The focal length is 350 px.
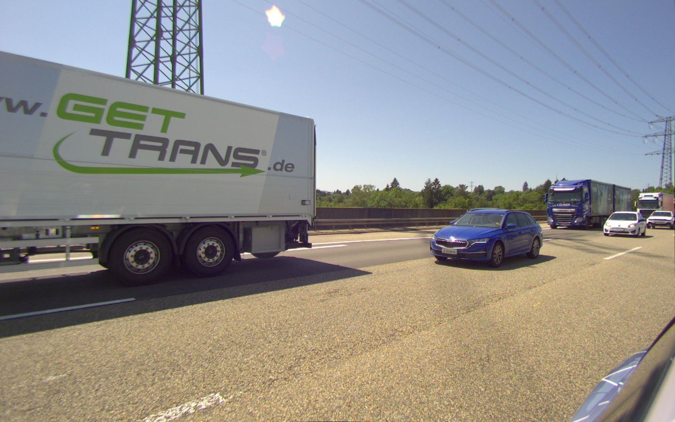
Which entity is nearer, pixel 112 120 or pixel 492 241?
pixel 112 120

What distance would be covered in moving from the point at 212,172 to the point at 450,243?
608 cm

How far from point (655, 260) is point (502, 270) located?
5.84m

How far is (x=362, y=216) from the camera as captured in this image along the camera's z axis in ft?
74.7

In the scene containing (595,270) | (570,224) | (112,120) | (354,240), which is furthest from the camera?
(570,224)

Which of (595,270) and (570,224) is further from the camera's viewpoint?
(570,224)

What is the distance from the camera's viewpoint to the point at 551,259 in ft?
34.2

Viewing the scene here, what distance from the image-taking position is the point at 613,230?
812 inches

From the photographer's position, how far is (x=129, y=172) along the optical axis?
622cm

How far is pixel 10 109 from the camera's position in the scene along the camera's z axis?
519 cm

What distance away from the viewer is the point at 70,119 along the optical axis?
5.67 m

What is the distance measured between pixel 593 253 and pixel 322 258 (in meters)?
9.41

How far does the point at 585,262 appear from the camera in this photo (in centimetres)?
971

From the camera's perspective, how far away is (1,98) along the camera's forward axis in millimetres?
5131

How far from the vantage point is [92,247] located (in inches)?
291

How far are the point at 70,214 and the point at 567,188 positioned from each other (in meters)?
31.4

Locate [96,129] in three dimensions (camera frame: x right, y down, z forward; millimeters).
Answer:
(-3993, -1256, 5892)

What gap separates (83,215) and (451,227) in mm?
8406

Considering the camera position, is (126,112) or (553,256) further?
(553,256)

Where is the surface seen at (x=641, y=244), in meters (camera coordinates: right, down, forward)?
(13.38, 1.56, 15.16)

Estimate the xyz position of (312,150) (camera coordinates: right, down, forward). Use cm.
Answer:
(-53, -139, 893)

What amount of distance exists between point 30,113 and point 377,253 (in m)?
8.93

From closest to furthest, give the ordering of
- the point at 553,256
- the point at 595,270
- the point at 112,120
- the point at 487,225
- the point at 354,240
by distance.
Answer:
the point at 112,120
the point at 595,270
the point at 487,225
the point at 553,256
the point at 354,240
